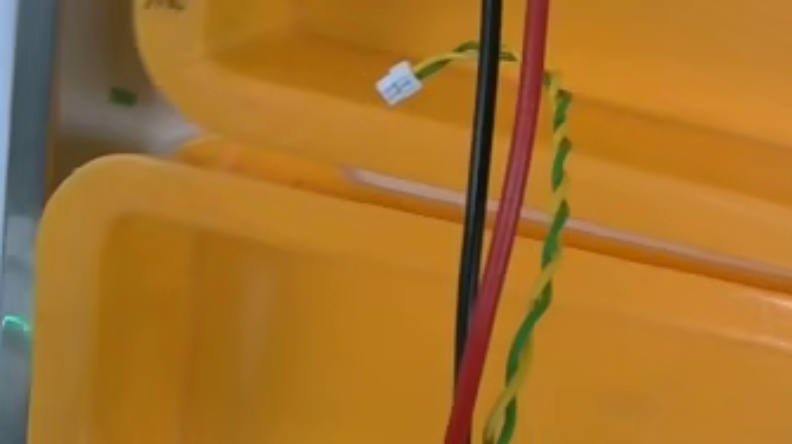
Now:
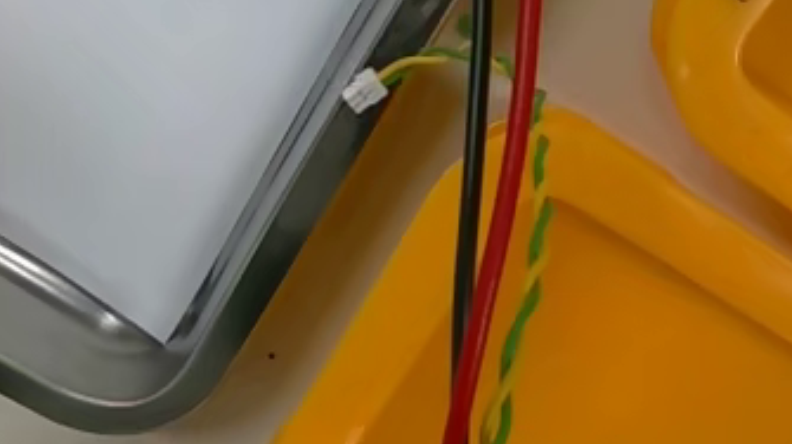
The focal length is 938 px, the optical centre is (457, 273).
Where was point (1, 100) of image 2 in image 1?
out of view
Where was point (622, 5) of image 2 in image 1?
hidden
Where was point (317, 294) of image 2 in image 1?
hidden
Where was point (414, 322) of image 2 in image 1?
[74, 350]
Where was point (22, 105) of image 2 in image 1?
out of view
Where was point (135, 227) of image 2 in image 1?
out of view
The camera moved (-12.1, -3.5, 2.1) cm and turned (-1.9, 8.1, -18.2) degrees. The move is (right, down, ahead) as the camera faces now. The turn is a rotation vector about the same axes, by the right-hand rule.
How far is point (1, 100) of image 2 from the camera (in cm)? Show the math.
In image 1: out of view, so can't triangulate
Depth by eye ~ 25.4 cm
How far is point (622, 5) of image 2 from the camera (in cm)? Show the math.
In image 1: hidden, so can't triangulate
Depth by eye ~ 24.2 cm
